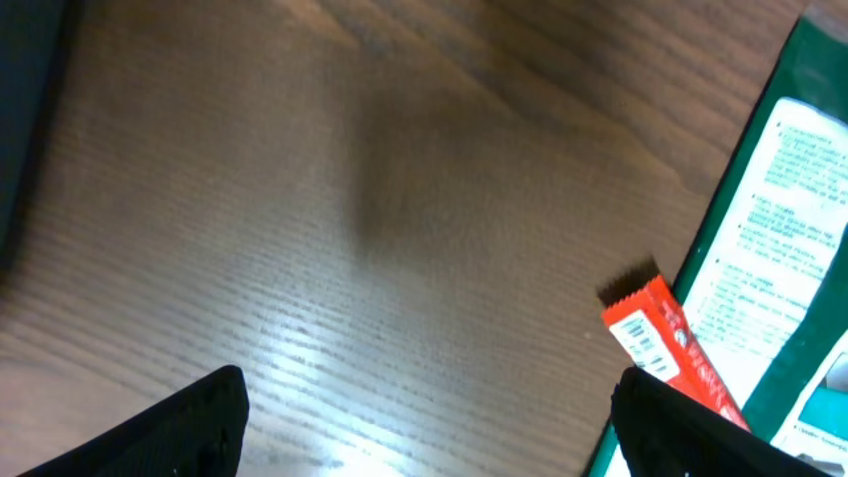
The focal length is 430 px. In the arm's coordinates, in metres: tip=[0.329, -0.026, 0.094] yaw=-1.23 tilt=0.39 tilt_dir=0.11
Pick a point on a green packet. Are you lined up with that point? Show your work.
Green packet: pixel (761, 285)
Spot straight below the gripper: (405, 295)
Gap right in the picture ≈ 0.161 m
Gap up in the picture ≈ 0.006 m
Picture right, in the arm's axes = (cos(yaw), sin(yaw)) = (cos(-1.23), sin(-1.23)) = (0.334, -0.942)
Picture up, in the arm's axes = (-sin(yaw), cos(yaw)) = (0.942, 0.334)
Move = gap right × picture right + gap up × picture up = 0.161 × (0.334, -0.942) + 0.006 × (0.942, 0.334) = (0.059, -0.150) m
Target = tip + move = (0.329, -0.026) + (0.059, -0.150) = (0.388, -0.176) m
Distance to move = √(0.059² + (-0.150)²) = 0.161 m
Lined up (within 0.02 m)? 0.161 ≥ 0.02, so no
